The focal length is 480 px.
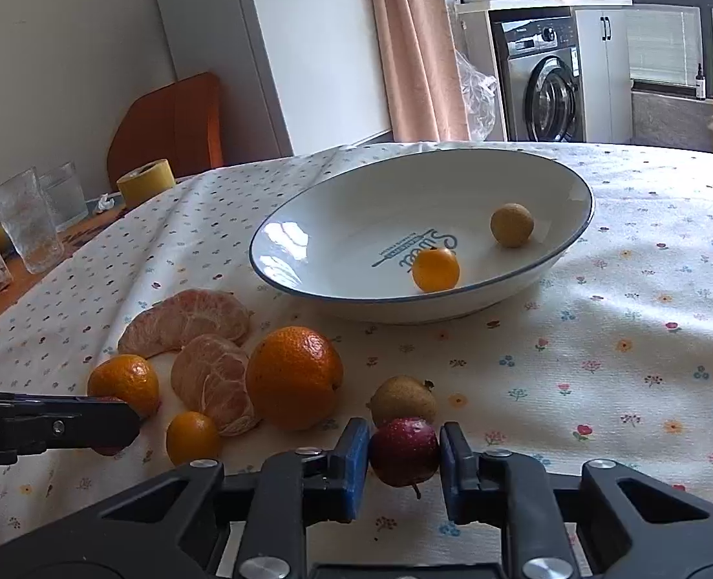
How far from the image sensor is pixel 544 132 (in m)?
1.74

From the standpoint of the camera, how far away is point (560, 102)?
1762mm

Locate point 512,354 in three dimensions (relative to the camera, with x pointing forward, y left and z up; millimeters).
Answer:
(211, -71, -30)

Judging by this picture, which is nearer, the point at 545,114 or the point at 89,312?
the point at 89,312

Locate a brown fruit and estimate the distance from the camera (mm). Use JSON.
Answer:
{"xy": [403, 399], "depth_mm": 177}

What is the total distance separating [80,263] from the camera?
0.47 metres

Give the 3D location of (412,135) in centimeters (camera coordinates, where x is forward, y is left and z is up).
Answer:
(129.3, -14.8, 43.1)

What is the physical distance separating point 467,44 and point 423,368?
157.4cm

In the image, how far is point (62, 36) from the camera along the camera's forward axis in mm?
1075

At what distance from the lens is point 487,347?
0.22 metres

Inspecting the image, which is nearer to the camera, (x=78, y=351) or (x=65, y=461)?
(x=65, y=461)

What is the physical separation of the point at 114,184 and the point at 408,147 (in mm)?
1120

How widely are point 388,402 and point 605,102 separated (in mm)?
2441

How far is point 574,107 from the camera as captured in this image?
184.7 centimetres

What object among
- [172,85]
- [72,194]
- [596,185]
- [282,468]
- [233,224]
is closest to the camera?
[282,468]

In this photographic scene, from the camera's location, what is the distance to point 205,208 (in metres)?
0.52

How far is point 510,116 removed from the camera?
1585mm

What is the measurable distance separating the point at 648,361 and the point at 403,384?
4.28 inches
